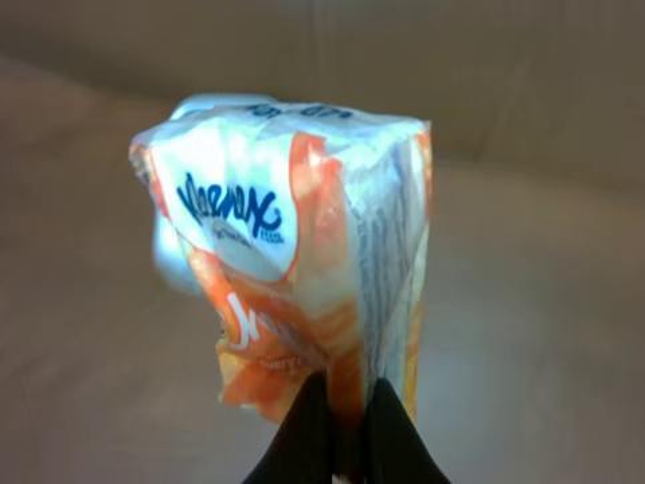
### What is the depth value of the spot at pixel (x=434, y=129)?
approx. 0.386 m

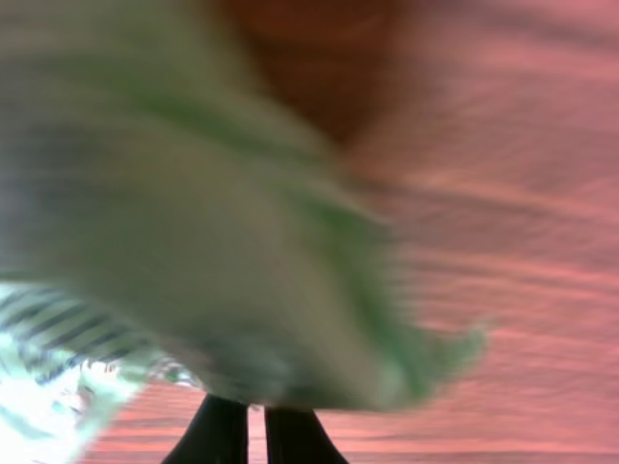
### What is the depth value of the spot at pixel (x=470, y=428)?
approx. 0.143 m

